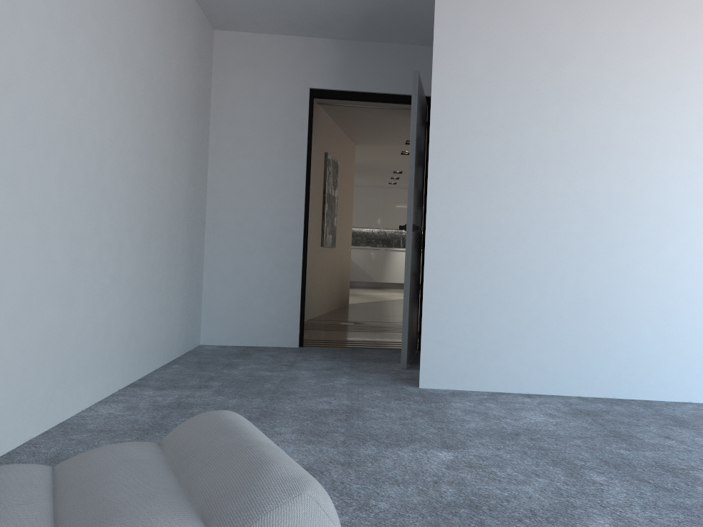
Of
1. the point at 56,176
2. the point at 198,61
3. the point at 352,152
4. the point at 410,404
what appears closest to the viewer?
the point at 56,176

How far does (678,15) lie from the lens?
3.40 meters

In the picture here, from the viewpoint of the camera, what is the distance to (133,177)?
3514mm

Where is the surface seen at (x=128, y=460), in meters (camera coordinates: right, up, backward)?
(-0.41, -0.36, -1.22)

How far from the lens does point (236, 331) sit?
5151mm

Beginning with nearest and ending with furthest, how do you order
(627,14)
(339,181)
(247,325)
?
(627,14), (247,325), (339,181)

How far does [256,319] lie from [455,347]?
204 centimetres

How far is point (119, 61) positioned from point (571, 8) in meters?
2.46

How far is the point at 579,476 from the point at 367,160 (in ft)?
31.4

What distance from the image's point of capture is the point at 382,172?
12.9 metres

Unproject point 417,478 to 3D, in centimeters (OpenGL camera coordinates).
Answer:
(22, -73, -214)

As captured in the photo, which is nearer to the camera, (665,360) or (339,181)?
(665,360)

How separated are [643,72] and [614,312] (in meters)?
1.39

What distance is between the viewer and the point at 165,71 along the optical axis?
3.96m

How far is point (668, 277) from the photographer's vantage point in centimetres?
341

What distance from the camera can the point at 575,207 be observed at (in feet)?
11.5

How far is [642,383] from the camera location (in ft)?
11.3

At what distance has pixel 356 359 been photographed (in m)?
4.61

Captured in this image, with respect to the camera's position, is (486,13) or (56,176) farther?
(486,13)

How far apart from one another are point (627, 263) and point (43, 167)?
9.53 ft

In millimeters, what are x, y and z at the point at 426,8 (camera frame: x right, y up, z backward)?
(526, 1779, -4348)

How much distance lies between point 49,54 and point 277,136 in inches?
104

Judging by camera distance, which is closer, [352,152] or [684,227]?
[684,227]
